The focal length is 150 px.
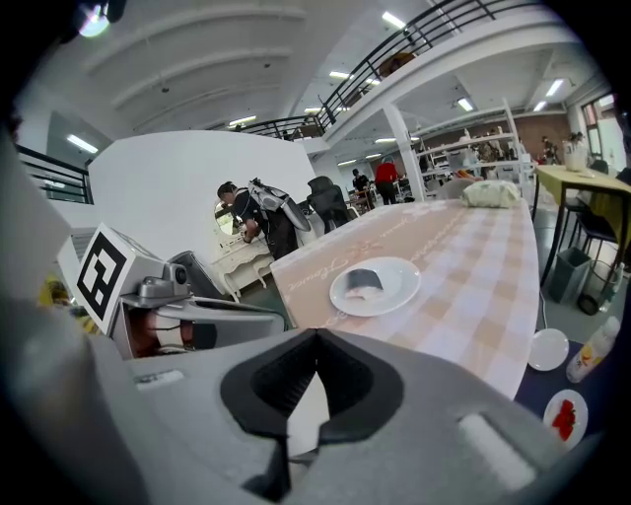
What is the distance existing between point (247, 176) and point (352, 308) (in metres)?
2.462

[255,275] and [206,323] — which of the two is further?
[255,275]

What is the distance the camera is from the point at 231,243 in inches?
80.34

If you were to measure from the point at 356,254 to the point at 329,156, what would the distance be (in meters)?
4.630

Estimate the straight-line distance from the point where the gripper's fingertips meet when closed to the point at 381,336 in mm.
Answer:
102

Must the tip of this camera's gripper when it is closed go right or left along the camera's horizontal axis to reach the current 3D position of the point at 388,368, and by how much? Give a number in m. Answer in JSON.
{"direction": "right", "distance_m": 0.039}

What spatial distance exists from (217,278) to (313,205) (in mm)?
1672

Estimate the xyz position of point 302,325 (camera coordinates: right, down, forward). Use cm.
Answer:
(-2.4, 11.6, 22.1)

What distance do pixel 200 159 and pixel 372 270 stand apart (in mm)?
2710

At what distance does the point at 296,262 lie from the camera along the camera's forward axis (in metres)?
0.501

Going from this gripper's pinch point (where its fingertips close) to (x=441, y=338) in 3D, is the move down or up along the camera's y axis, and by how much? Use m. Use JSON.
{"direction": "down", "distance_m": 0.035}

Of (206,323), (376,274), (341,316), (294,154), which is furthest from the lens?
(294,154)

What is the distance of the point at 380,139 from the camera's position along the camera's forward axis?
366.7cm

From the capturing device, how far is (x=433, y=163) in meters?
2.284

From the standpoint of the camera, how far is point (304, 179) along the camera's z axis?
2.383m

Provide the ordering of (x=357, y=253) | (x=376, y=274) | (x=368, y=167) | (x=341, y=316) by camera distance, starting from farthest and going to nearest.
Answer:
1. (x=368, y=167)
2. (x=357, y=253)
3. (x=376, y=274)
4. (x=341, y=316)

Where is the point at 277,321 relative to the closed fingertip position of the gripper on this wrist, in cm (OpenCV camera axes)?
(-2.5, 0.1, 0.4)

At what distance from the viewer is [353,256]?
368 mm

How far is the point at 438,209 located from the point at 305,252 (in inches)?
19.75

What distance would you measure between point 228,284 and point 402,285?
7.436ft

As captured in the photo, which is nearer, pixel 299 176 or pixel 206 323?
pixel 206 323

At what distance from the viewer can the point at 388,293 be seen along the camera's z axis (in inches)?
7.98

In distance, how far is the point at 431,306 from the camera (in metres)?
0.154

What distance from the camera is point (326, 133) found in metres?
3.409

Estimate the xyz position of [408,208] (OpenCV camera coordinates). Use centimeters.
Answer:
(37.7, -18.2, 54.7)

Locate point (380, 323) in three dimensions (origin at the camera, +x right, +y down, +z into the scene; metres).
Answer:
(0.079, 0.089, 0.169)

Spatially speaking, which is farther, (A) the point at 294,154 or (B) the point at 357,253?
(A) the point at 294,154
